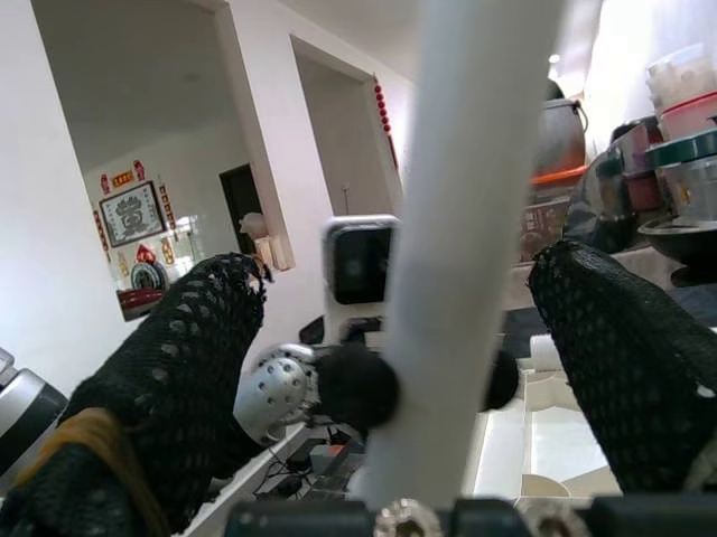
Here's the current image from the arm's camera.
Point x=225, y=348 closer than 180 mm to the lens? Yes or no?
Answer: Yes.
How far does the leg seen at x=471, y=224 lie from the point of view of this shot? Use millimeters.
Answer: 103 mm.
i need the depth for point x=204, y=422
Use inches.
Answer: 3 in.
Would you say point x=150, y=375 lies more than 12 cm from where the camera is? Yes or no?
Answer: No.
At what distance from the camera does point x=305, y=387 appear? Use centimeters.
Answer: 30 cm.
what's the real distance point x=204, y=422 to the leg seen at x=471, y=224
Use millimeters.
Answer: 69 mm.
